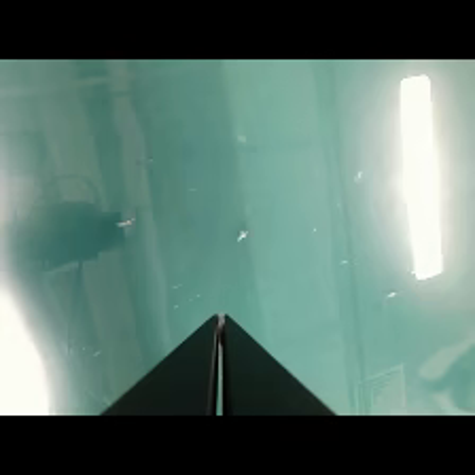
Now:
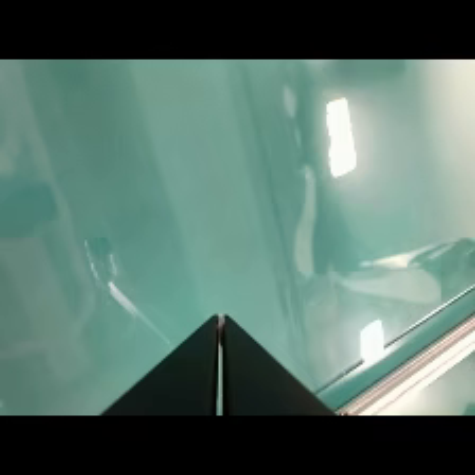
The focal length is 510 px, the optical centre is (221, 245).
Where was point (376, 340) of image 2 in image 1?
out of view
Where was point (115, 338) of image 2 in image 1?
out of view
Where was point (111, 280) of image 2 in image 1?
out of view
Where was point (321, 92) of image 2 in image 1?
out of view
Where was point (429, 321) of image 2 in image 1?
out of view
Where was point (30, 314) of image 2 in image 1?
out of view
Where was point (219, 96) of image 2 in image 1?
out of view
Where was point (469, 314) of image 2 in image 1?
out of view
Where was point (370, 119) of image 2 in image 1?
out of view
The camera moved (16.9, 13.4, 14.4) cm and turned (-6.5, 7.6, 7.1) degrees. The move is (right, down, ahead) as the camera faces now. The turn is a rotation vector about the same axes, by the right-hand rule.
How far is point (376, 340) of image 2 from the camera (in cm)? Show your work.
In image 1: out of view, so can't triangulate
Depth by eye ≈ 44.8 cm
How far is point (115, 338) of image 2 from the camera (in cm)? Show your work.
In image 1: out of view, so can't triangulate
Depth by eye ≈ 33.1 cm
